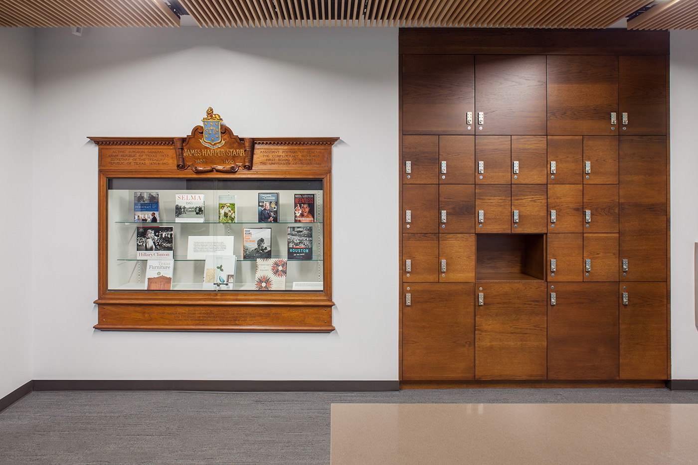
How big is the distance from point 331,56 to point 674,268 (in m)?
4.04

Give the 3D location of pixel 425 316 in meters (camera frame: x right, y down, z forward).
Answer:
(0.76, 0.84, 3.51)

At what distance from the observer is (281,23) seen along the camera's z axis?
3.23 metres

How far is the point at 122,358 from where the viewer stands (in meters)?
3.49

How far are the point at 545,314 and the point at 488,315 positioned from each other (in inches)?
22.7

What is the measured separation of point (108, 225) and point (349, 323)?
260 cm

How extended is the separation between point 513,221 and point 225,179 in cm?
291

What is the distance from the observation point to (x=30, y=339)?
345 cm

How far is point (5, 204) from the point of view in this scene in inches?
125

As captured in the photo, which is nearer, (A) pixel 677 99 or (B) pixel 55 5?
(B) pixel 55 5

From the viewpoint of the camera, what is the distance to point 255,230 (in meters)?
3.65

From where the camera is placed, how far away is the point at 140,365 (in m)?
3.48

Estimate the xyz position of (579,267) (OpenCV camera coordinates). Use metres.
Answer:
(2.31, 0.35, 3.52)

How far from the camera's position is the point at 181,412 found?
10.1 feet

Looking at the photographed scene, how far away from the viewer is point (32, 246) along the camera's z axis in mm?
3457

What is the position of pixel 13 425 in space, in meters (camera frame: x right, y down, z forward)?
(-2.75, 1.58, 2.88)

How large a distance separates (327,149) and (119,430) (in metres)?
2.99

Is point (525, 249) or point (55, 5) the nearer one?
point (55, 5)

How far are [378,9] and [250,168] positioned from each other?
1859 millimetres

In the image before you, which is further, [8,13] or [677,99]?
[677,99]

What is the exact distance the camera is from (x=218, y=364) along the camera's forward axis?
3.49m
